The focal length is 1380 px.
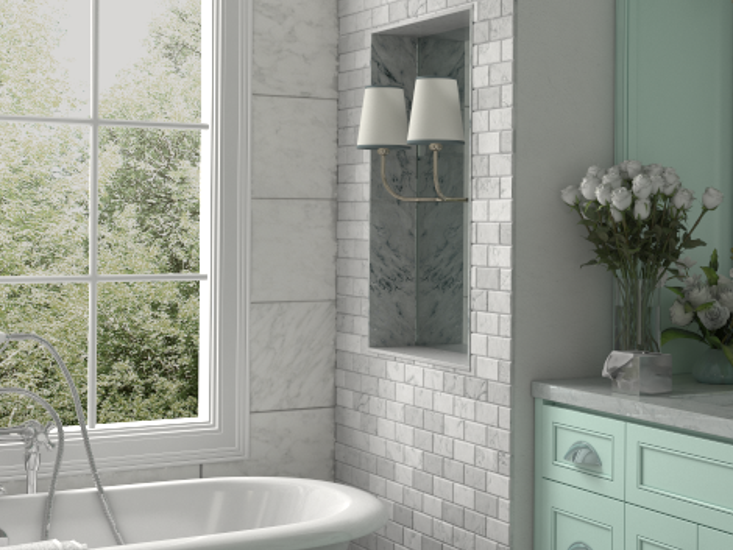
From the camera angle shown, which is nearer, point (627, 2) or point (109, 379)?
point (627, 2)

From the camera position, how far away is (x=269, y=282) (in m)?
4.95

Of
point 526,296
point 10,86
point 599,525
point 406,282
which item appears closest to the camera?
point 599,525

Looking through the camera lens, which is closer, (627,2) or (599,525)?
(599,525)

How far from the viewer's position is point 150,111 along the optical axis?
32.8ft

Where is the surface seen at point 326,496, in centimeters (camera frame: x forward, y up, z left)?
(442, -69, 12)

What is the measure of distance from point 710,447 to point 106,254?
281 inches

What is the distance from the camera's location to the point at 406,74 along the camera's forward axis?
4.83 meters

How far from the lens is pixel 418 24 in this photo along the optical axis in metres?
4.51

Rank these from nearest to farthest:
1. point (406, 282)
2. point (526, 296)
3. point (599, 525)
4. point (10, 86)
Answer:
point (599, 525)
point (526, 296)
point (406, 282)
point (10, 86)

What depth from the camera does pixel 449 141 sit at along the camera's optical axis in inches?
166

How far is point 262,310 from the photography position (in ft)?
16.2

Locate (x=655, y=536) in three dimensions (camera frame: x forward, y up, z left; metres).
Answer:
(3.50, -0.67, -0.74)

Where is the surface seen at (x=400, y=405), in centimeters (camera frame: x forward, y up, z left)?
(461, -43, -11)

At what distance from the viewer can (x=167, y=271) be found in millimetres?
10090

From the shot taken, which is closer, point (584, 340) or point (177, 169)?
point (584, 340)

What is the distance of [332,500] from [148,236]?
5905mm

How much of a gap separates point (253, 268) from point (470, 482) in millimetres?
1202

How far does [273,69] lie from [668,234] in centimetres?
172

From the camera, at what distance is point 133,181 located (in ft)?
32.7

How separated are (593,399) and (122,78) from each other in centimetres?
681

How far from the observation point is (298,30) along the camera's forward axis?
4.96m

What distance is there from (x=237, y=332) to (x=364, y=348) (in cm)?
44
